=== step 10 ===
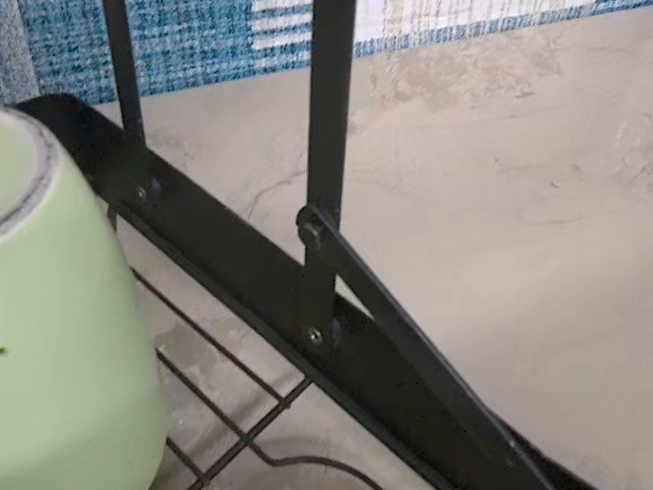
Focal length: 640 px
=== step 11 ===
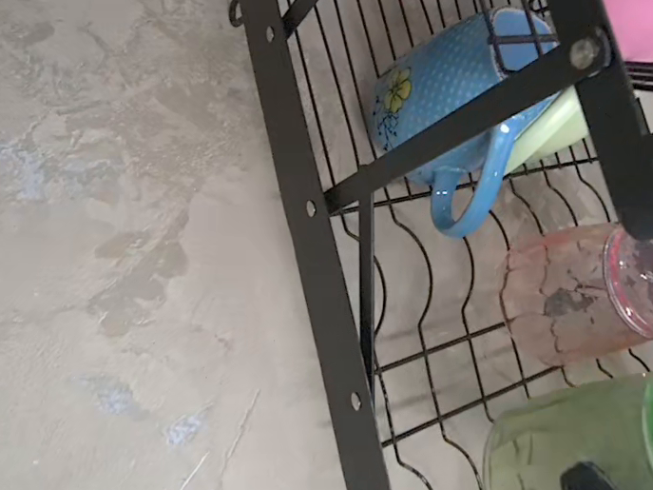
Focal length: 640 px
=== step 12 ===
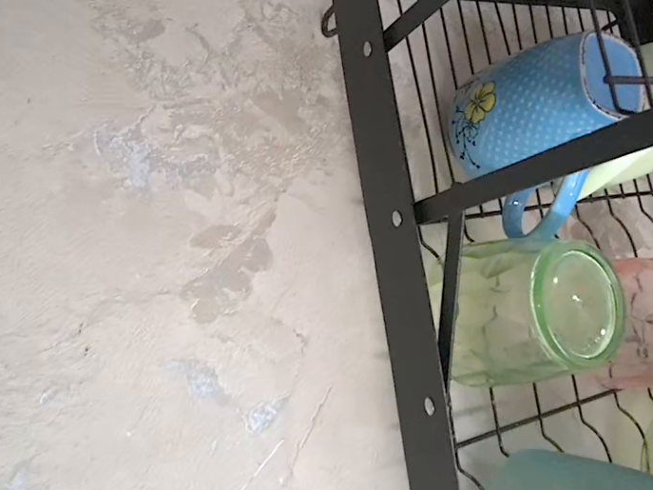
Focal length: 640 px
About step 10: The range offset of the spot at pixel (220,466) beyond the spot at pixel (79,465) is 5 cm.
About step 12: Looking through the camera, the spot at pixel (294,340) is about 38 cm away.
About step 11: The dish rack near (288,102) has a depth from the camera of 35 cm.
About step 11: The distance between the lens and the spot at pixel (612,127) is 18 cm.
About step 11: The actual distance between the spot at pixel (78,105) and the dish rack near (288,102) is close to 12 cm.
